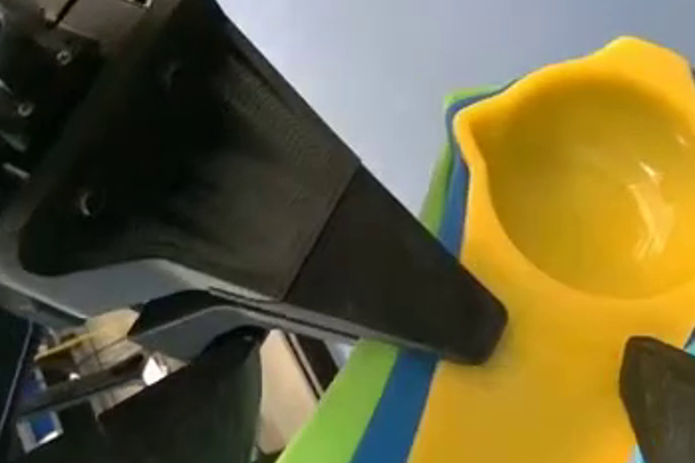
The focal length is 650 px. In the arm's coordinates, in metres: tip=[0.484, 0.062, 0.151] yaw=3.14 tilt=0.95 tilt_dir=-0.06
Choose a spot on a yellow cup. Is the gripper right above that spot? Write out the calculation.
Yellow cup: pixel (608, 213)
Going straight down, the gripper lands at: (446, 364)
Error right in the image ~ 0.000 m
Error up in the image ~ 0.021 m
Image right, in the arm's axes = (cos(yaw), sin(yaw)) = (cos(3.14), sin(3.14)) = (-1.000, 0.002)
Image up, in the arm's axes = (-sin(yaw), cos(yaw)) = (-0.002, -1.000)
Move = error right * image right + error up * image up = 0.000 * (-1.000, 0.002) + 0.021 * (-0.002, -1.000) = (0.000, -0.021) m
New position = tip + move = (0.484, 0.062) + (0.000, -0.021) = (0.484, 0.041) m
Distance to move = sqrt(0.000**2 + (-0.021)**2) = 0.021 m
Lined up (within 0.02 m)? 0.021 >= 0.02, so no
